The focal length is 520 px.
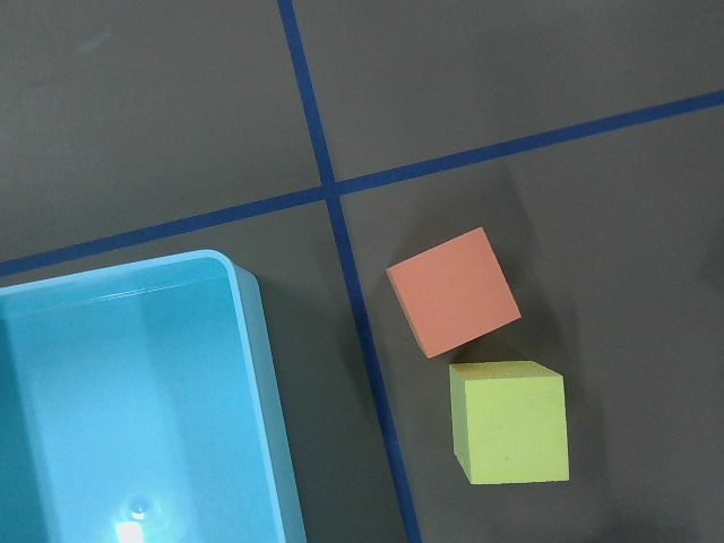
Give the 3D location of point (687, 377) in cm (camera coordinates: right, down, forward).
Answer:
(23.6, 7.5, 38.0)

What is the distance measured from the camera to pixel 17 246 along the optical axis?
38.1 centimetres

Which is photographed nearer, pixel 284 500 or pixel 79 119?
pixel 284 500

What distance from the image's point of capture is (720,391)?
0.380 meters

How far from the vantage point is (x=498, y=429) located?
1.061 feet

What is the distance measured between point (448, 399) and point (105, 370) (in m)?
0.249

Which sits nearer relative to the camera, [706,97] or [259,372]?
[259,372]

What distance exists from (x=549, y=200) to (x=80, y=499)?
40.3cm

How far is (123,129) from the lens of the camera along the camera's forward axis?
37.9 cm

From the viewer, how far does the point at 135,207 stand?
38.0 centimetres

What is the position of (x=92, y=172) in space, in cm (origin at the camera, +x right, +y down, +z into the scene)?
(-19.5, -7.3, 38.0)

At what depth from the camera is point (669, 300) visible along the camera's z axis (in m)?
0.380

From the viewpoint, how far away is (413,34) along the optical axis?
379 mm

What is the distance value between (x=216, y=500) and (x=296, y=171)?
0.245 m

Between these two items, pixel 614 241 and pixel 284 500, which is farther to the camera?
pixel 614 241

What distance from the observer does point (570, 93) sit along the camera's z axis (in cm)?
37.9

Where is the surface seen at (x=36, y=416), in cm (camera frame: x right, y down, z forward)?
(-23.6, 10.4, 37.9)

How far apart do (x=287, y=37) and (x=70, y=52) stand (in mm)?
158

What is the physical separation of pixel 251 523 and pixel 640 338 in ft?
1.023

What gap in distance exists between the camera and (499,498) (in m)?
0.381

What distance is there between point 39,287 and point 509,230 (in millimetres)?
298
